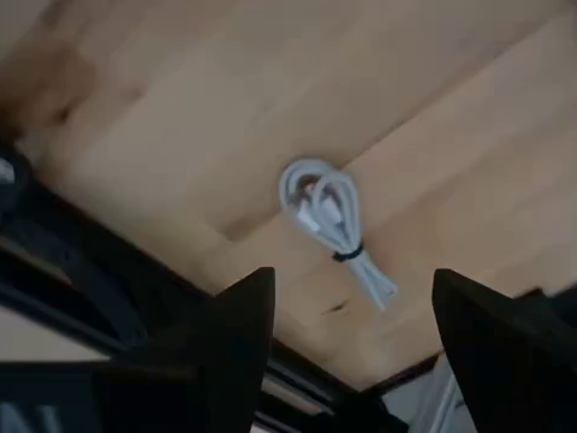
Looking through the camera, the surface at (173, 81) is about 18.3 centimetres away.
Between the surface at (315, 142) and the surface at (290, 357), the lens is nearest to the surface at (315, 142).
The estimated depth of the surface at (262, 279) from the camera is 9.6 centimetres.
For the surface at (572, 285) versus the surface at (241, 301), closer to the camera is the surface at (241, 301).
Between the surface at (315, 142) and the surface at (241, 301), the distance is 13.6 centimetres.
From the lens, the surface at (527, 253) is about 25.8 centimetres away.
